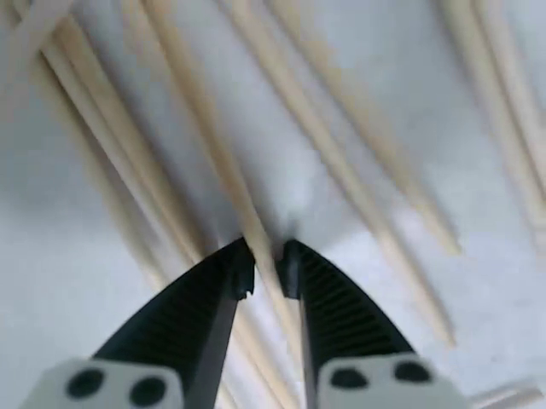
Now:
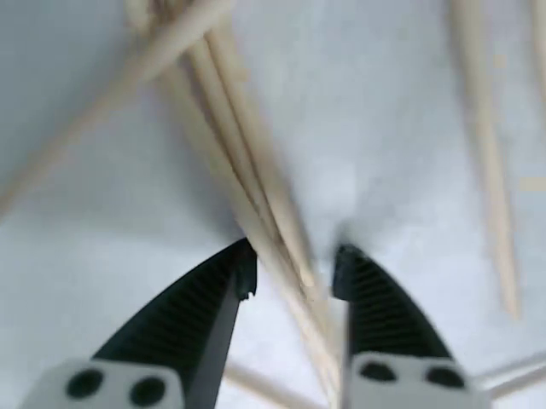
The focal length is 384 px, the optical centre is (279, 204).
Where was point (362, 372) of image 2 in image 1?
on the gripper
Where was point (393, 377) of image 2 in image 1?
on the gripper
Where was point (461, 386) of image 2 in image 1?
on the gripper
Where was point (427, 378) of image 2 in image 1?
on the gripper
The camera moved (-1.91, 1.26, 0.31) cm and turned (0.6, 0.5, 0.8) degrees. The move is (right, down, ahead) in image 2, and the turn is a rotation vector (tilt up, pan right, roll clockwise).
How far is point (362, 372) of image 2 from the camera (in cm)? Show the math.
In image 1: it moves with the camera, so can't triangulate
Estimated depth: about 7.7 cm
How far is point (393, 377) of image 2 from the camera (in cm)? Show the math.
In image 1: it moves with the camera, so can't triangulate
Estimated depth: about 7.5 cm
